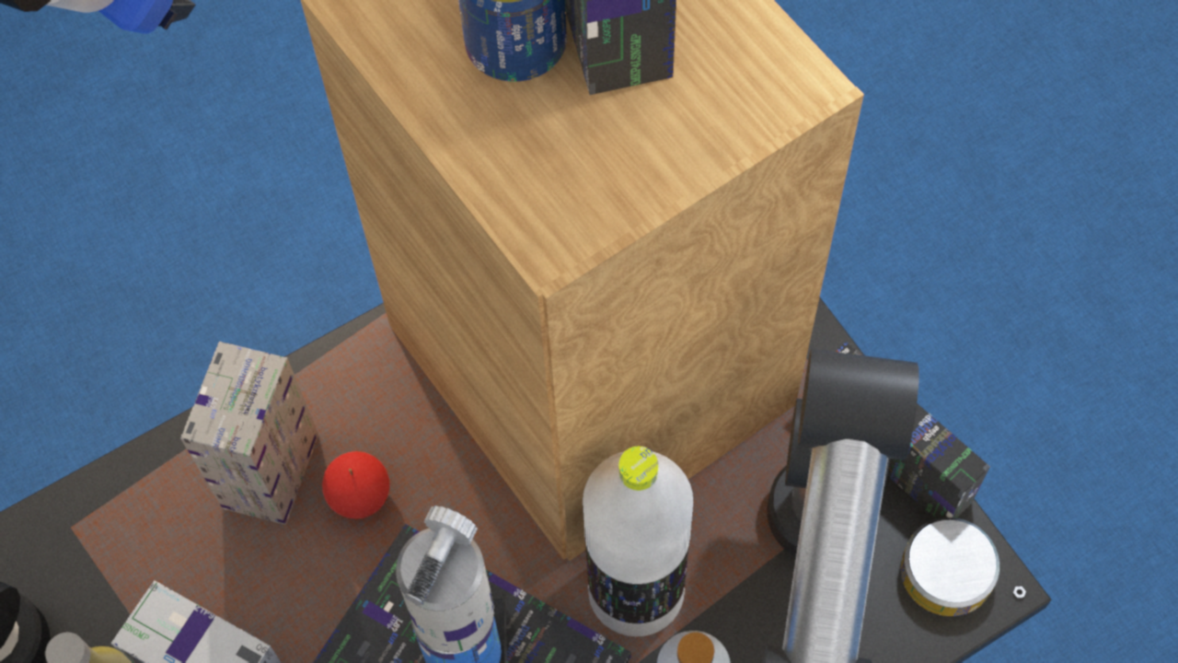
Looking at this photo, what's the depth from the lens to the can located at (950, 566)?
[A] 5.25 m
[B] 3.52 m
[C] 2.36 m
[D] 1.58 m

[D]

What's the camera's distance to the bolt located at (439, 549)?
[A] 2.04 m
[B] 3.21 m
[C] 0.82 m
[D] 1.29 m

[D]

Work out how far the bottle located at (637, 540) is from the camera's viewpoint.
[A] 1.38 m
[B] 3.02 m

[A]

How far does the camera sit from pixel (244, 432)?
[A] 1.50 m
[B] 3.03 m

[A]

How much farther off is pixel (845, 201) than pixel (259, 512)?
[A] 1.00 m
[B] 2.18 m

[A]

